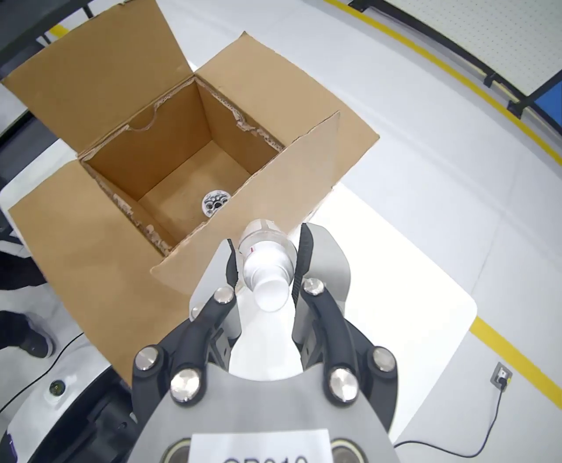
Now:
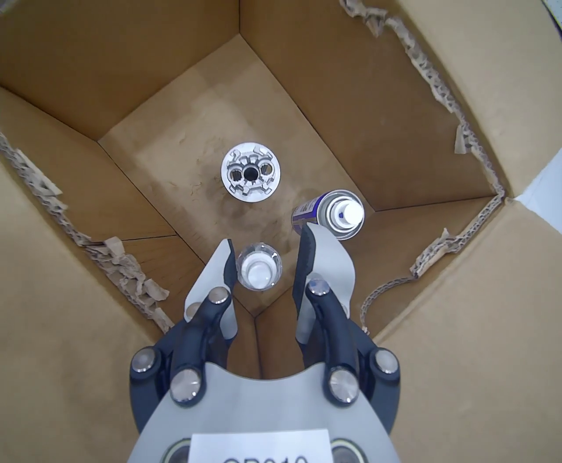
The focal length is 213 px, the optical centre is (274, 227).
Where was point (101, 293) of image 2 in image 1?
[145, 240]
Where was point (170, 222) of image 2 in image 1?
[176, 240]
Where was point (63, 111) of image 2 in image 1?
[124, 184]
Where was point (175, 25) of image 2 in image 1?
[177, 142]
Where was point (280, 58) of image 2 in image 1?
[230, 148]
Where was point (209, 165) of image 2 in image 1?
[198, 207]
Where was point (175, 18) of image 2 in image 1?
[177, 139]
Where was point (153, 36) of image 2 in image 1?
[167, 148]
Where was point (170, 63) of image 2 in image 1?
[176, 159]
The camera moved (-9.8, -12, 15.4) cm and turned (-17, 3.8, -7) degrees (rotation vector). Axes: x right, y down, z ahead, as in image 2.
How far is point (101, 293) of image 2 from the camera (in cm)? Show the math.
Match in image 1: (145, 240)
Lens distortion: small
Corrected for the turn = (145, 240) rotated by (17, -3.8, 7) degrees = (123, 157)
Shift in y = 157 - 293 = -136 px
Pixels from centre = 157 - 227 = -70 px
Depth = (focal length * move down - pixels from centre * move ahead) / shift = (213 * (-12) - (-70) * 15.4) / (-136) = (-2556 - (-1078)) / (-136) = -1478 / (-136) = 10.9 cm
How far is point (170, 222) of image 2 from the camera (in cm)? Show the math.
Match in image 1: (176, 240)
Lens distortion: small
Corrected for the turn = (176, 240) rotated by (17, -3.8, 7) degrees = (157, 161)
Shift in y = 161 - 222 = -61 px
Pixels from centre = 161 - 227 = -66 px
Depth = (focal length * move down - pixels from centre * move ahead) / shift = (213 * (-12) - (-66) * 15.4) / (-61) = (-2556 - (-1016.4)) / (-61) = -1539.6 / (-61) = 25.2 cm
